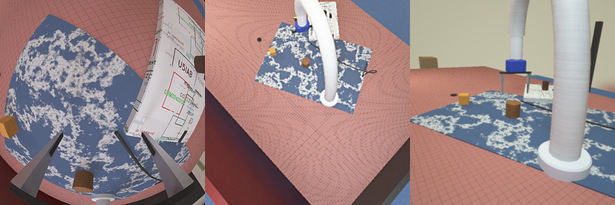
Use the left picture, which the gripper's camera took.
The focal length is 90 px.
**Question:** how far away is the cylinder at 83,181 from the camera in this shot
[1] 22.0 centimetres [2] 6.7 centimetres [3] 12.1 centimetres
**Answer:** 3

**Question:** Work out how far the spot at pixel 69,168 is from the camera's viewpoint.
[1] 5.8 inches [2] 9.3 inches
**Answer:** 1

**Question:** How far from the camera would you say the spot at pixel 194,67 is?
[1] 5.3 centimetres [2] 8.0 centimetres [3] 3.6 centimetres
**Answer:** 2

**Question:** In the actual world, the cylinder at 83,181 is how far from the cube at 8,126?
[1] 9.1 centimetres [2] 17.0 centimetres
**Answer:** 2

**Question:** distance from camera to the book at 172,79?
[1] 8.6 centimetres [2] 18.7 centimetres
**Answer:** 1

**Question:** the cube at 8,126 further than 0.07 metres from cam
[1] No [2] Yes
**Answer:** 2

